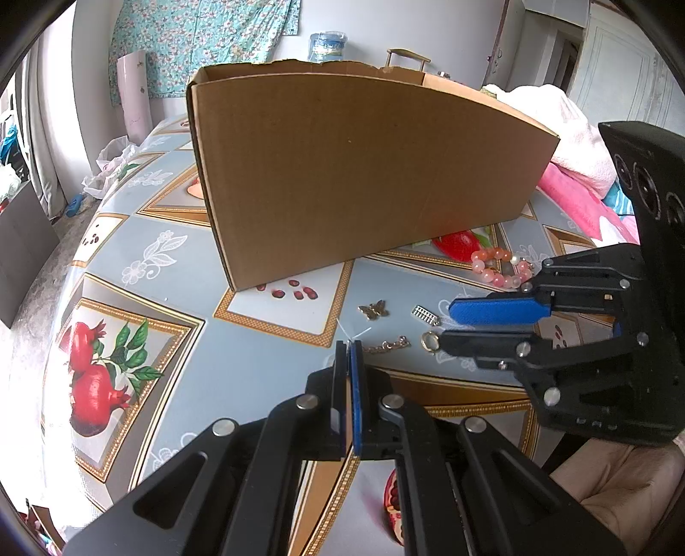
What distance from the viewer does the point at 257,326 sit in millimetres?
131

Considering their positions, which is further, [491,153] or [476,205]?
[476,205]

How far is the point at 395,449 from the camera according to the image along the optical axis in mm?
67

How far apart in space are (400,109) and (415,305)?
0.348 feet

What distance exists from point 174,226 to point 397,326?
0.581 feet

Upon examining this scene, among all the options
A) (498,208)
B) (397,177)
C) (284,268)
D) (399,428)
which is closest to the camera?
(399,428)

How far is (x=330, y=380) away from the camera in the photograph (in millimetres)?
92

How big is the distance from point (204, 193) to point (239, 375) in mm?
83

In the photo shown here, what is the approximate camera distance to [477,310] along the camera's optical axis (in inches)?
5.26

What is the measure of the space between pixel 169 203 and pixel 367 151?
186 mm

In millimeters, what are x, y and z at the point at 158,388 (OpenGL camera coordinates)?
(-91, -50, -100)

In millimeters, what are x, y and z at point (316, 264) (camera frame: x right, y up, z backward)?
(-15, 14, -153)

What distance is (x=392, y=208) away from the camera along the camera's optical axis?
0.142 m

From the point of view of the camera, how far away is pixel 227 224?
0.344 ft

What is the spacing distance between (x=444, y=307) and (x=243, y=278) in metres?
0.118

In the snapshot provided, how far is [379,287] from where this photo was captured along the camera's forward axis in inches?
6.15

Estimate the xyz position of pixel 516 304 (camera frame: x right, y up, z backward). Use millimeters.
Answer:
(94, -9, -120)

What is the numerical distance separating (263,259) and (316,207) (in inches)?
1.51

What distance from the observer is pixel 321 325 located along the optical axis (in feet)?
0.447

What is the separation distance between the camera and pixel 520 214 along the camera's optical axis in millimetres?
244

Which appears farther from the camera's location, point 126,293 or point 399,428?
point 126,293

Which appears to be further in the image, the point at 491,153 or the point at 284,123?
the point at 491,153

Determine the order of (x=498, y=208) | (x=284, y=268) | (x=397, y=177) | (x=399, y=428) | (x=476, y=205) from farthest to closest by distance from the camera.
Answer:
(x=498, y=208), (x=476, y=205), (x=284, y=268), (x=397, y=177), (x=399, y=428)
